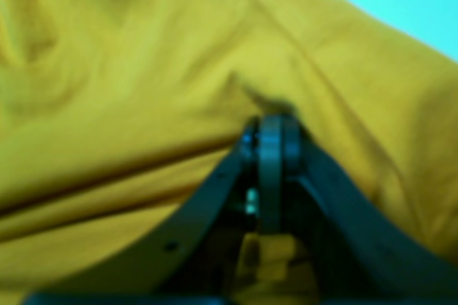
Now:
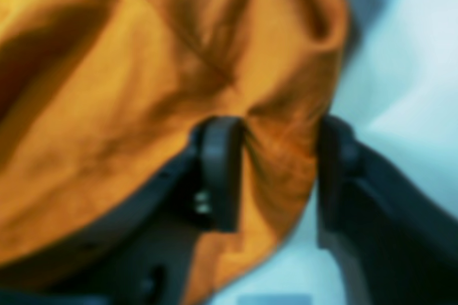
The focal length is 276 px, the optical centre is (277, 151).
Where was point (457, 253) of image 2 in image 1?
on the gripper
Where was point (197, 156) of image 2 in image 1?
on the gripper
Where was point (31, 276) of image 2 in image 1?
on the gripper
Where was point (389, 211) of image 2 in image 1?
on the gripper
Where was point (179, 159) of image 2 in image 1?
on the gripper
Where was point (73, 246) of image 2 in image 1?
on the gripper
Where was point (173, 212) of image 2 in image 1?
on the gripper
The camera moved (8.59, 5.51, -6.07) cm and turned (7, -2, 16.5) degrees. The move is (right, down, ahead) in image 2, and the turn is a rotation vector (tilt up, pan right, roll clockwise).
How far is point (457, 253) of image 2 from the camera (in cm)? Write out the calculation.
In image 1: it moves with the camera, so can't triangulate
Estimated depth ~ 5.2 cm
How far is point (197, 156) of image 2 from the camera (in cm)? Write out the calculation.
In image 1: it moves with the camera, so can't triangulate
Estimated depth ~ 8.8 cm
